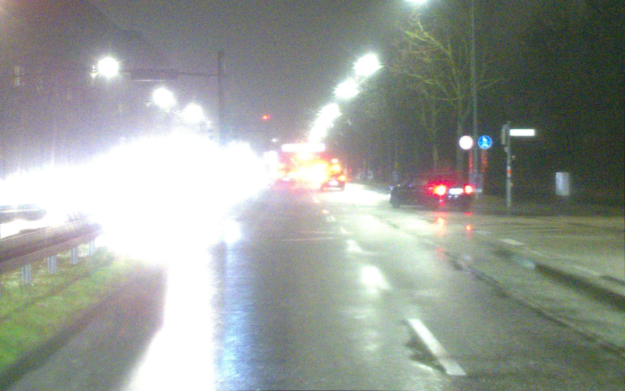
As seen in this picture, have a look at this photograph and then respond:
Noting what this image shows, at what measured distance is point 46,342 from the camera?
29.9 feet

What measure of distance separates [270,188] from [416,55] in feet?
57.3

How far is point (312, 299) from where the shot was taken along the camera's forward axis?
13370 mm

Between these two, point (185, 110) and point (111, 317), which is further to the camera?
point (185, 110)

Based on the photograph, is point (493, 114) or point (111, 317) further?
point (493, 114)

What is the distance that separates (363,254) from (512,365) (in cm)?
1061

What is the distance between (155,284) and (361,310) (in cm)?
358

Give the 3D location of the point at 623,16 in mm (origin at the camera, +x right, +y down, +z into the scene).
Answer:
(19599, -10852, 69838)

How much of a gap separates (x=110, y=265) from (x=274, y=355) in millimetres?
6173

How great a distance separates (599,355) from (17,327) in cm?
491

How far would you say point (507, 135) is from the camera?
5252 cm

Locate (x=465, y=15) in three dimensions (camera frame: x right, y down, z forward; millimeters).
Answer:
(7772, -8736, 55894)

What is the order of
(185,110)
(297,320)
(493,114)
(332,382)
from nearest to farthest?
(332,382) → (297,320) → (185,110) → (493,114)

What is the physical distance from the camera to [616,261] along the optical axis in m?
18.4

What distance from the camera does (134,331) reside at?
35.0 ft

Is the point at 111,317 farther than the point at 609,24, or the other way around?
the point at 609,24

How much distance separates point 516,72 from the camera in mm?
54717

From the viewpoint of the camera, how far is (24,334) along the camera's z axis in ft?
29.7

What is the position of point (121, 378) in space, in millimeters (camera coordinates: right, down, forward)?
(-1414, 1385, 8343)

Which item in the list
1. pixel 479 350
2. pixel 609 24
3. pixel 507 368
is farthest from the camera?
pixel 609 24

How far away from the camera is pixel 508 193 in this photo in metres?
52.6

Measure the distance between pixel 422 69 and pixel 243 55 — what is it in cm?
1637

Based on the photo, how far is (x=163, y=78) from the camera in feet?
150
